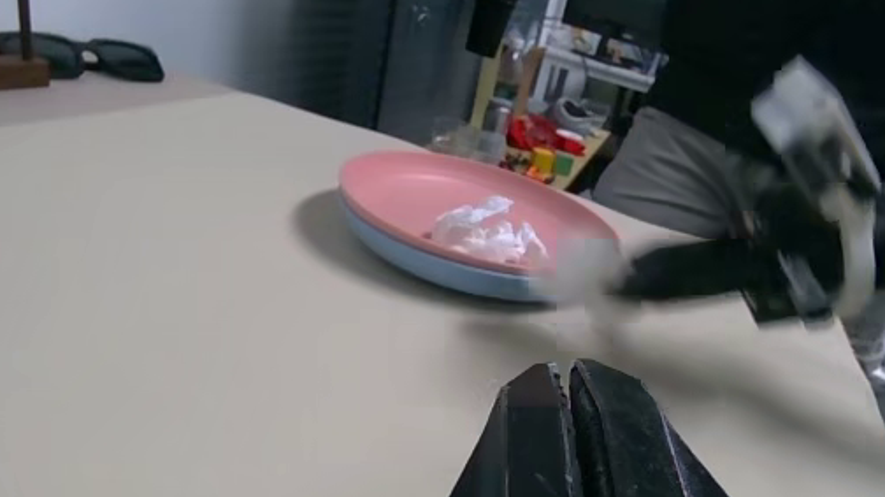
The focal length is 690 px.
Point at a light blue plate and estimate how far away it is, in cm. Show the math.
Pixel: (452, 274)
Edge pixels: (348, 224), (530, 301)
Size in the image = sqrt((530 - 348)^2 + (301 - 224)^2) = 198 px
Physical size ≈ 11.5 cm
Depth = focal length * physical size / size in the image = 690 * 11.5 / 198 = 40.1 cm
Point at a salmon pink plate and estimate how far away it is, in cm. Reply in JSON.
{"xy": [417, 243], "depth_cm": 37.8}
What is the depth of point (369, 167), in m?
0.499
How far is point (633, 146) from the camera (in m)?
0.899
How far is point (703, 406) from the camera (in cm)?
35.9
